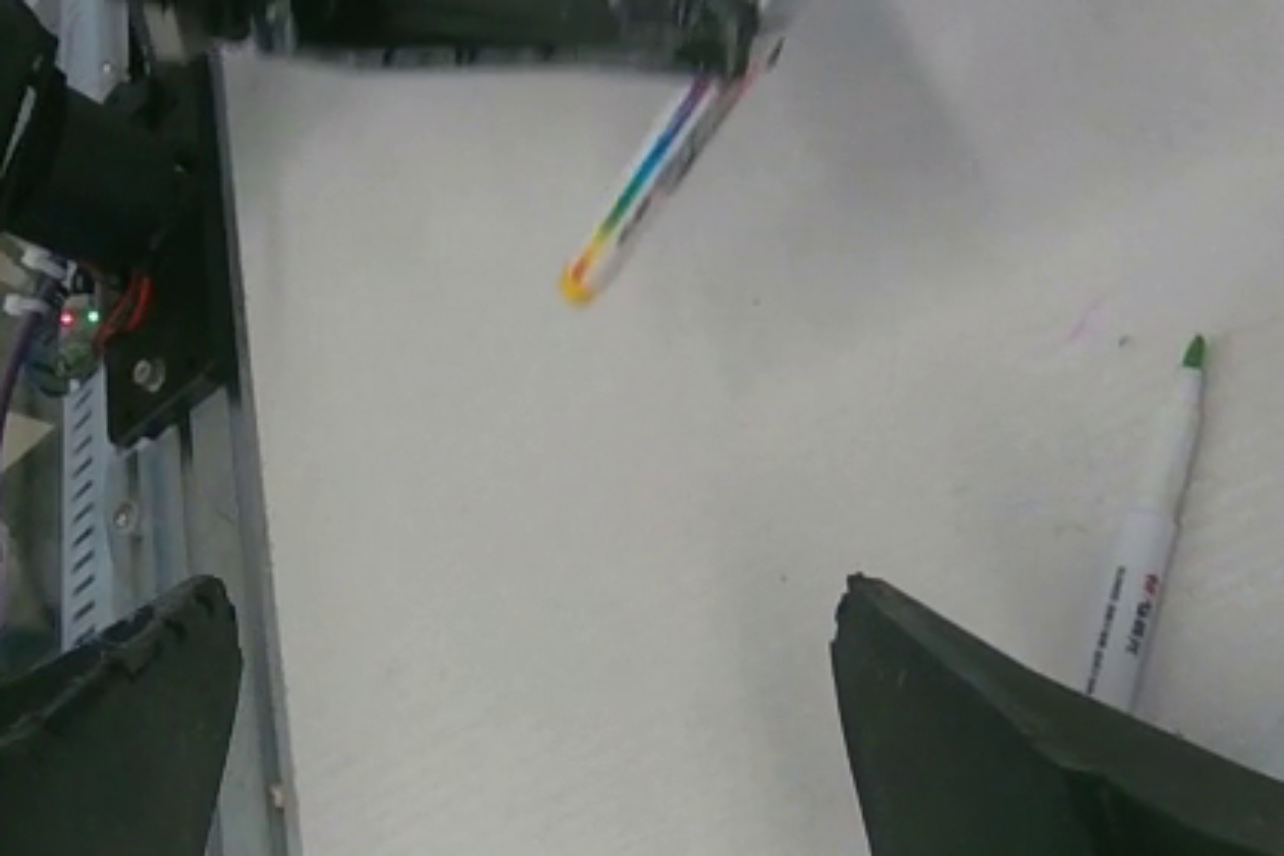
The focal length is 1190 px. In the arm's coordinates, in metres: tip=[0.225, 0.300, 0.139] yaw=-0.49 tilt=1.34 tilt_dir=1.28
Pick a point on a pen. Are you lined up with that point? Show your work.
Pen: at (1126, 622)
Spot straight below the gripper: (922, 730)
Gap right in the image ≈ 0.042 m
Gap up in the image ≈ 0.015 m
Image right, in the arm's axes = (cos(yaw), sin(yaw)) = (cos(-0.49), sin(-0.49)) = (0.882, -0.471)
Image up, in the arm's axes = (-sin(yaw), cos(yaw)) = (0.471, 0.882)
Move = gap right * image right + gap up * image up = 0.042 * (0.882, -0.471) + 0.015 * (0.471, 0.882) = (0.044, -0.007) m
Target = tip + move = (0.225, 0.300) + (0.044, -0.007) = (0.269, 0.293) m
Length of the move = sqrt(0.044^2 + (-0.007)^2) = 0.045 m
Lined up (within 0.02 m)? 0.045 >= 0.02, so no
